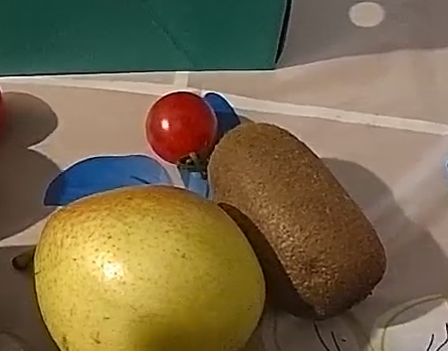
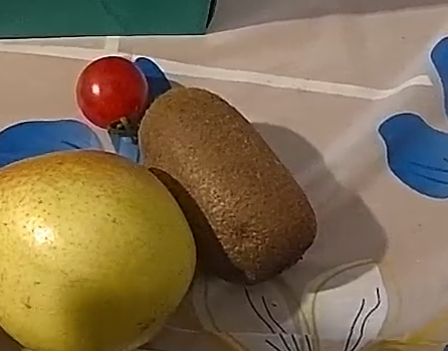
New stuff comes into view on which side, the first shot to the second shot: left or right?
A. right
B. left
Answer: A
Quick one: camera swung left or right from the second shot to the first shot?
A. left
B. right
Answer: A
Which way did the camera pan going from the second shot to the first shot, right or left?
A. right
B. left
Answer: B
